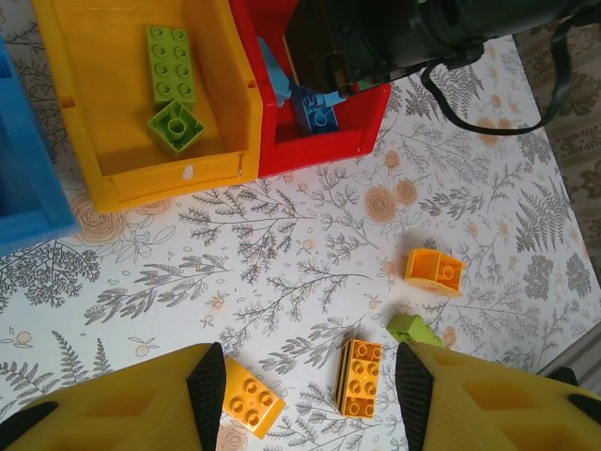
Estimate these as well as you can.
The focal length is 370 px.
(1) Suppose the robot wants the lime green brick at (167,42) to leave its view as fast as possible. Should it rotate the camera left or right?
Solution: right
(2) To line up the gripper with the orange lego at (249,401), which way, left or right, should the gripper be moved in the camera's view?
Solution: left
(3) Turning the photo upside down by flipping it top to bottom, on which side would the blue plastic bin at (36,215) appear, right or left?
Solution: left
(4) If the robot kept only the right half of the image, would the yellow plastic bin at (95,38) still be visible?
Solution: no
